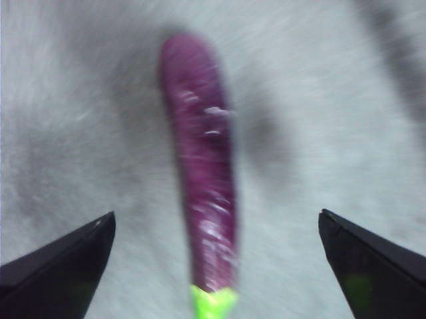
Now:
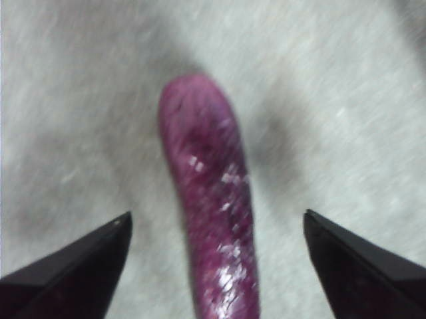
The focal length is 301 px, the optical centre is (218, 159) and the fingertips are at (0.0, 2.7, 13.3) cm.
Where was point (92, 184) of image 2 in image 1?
[101, 124]
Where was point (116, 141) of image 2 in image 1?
[122, 89]
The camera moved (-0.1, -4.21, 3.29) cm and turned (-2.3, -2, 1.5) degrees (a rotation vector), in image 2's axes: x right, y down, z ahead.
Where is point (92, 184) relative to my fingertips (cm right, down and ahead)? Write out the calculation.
Same point in image 1: (101, 124)
Lens distortion: small
Without the rotation = (101, 124) rotated by (2.3, 2, -1.5) degrees = (111, 115)
Disparity in y = 115 - 184 = -69 px
Pixels from centre = 115 - 159 = -44 px
Depth = (focal length * move down - pixels from centre * move ahead) / disparity = (301 * (-4.21) - (-44) * 3.29) / (-69) = (-1267.21 - (-144.76)) / (-69) = -1122.45 / (-69) = 16.3 cm
Right of the camera = (x - centre x) * depth / focal length = (92 - 218) * 16.3 / 301 = -6.8 cm
Down from the camera = (y - centre y) * depth / focal length = (184 - 159) * 16.3 / 301 = 1.4 cm
From the fingertips = (right, down, depth) - fingertips = (-6.8, 1.4, 16.3) - (0.0, 2.7, 13.3) = (-6.8, -1.3, 3.0) cm
Between the fingers? no
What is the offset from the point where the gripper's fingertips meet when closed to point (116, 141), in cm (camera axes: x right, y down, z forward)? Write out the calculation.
Same point in image 1: (122, 89)
Lens distortion: small
Without the rotation = (122, 89) rotated by (2.3, 2, -1.5) degrees = (131, 79)
Disparity in y = 79 - 141 = -62 px
Pixels from centre = 79 - 159 = -80 px
Depth = (focal length * move down - pixels from centre * move ahead) / disparity = (301 * (-4.21) - (-80) * 3.29) / (-62) = (-1267.21 - (-263.2)) / (-62) = -1004.01 / (-62) = 16.2 cm
Right of the camera = (x - centre x) * depth / focal length = (116 - 218) * 16.2 / 301 = -5.5 cm
Down from the camera = (y - centre y) * depth / focal length = (141 - 159) * 16.2 / 301 = -1.0 cm
From the fingertips = (right, down, depth) - fingertips = (-5.5, -1.0, 16.2) - (0.0, 2.7, 13.3) = (-5.5, -3.7, 2.9) cm
Between the fingers? no
